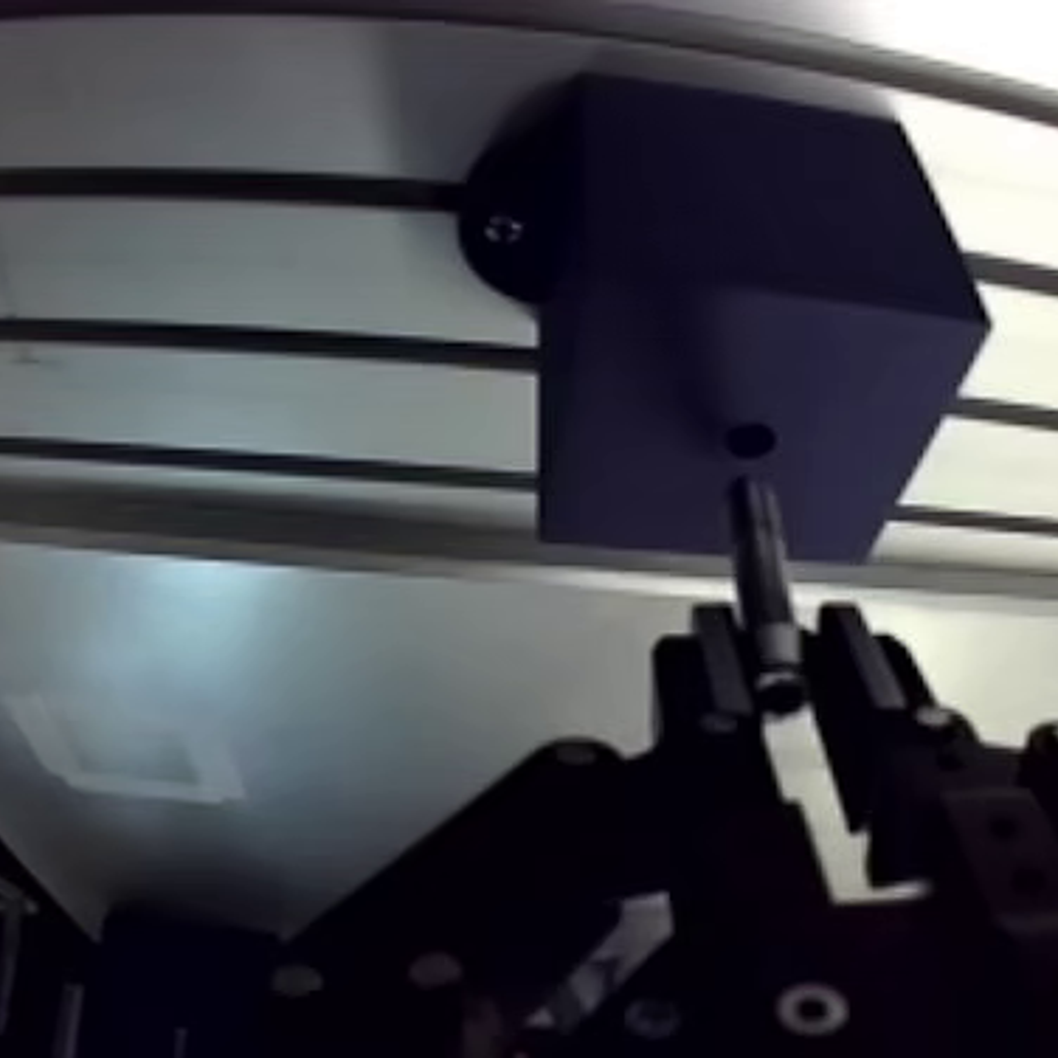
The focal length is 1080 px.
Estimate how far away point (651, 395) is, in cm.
19.6
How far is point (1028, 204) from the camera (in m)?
0.24
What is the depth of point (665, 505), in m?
0.22
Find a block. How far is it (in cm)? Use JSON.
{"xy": [724, 251], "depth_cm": 18.3}
